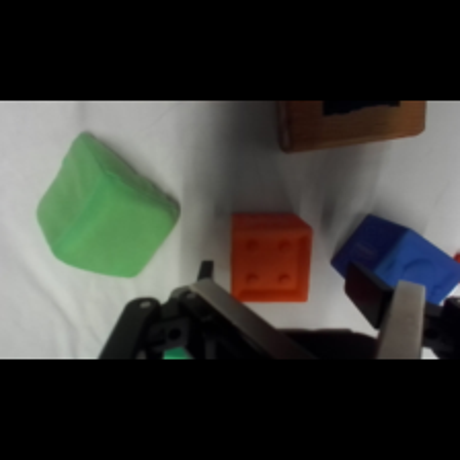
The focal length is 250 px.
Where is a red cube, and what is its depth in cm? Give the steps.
Position in the image: (270, 257)
Endpoints: (231, 257), (309, 257)
Size in the image = 309 − 231 = 78 px
Real size ≈ 5.5 cm
Distance = focal length × real size ÷ size in the image = 250 × 5.5 ÷ 78 = 17.6 cm
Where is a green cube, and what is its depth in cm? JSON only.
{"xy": [107, 206], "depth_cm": 16.8}
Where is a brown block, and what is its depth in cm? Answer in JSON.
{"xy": [350, 124], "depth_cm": 16.3}
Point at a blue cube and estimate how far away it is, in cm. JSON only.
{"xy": [395, 261], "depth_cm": 17.3}
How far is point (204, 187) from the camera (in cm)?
21.0
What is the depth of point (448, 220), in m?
0.218
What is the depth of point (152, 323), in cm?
9.6
